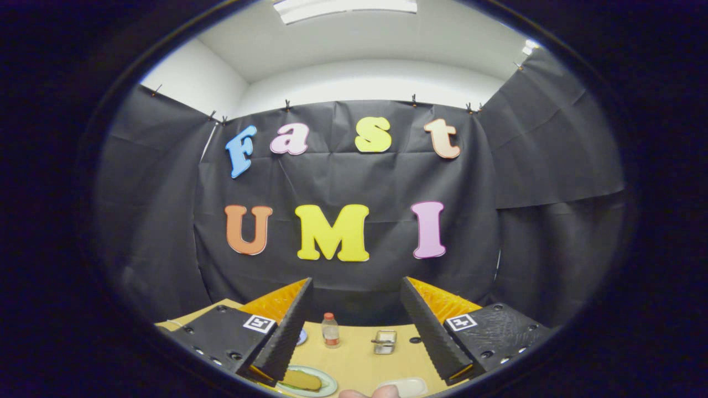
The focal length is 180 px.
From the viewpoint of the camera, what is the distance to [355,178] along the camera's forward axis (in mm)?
868

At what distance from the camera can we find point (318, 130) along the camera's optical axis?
926 millimetres

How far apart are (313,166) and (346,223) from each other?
1.241ft

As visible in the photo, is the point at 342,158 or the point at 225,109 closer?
the point at 342,158

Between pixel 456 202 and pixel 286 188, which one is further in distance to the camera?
pixel 286 188

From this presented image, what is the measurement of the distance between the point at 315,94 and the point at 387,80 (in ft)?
1.774

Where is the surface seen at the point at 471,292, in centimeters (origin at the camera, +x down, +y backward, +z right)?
(56.6, -70.6, 61.6)

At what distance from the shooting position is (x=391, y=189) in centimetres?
85.8

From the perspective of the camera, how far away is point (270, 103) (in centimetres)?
104.4

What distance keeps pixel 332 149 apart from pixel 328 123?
20.3 centimetres

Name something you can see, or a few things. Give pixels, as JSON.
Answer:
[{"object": "table", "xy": [359, 359]}]

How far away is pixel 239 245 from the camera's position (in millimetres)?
812

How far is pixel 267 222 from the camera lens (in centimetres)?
85.7

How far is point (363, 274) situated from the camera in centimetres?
79.3

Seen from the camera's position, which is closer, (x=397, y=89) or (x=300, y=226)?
(x=300, y=226)

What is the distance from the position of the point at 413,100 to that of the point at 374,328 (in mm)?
1476

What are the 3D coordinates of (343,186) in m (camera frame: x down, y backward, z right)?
(-0.091, -0.865, -0.079)

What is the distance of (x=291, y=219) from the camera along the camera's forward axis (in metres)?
0.860
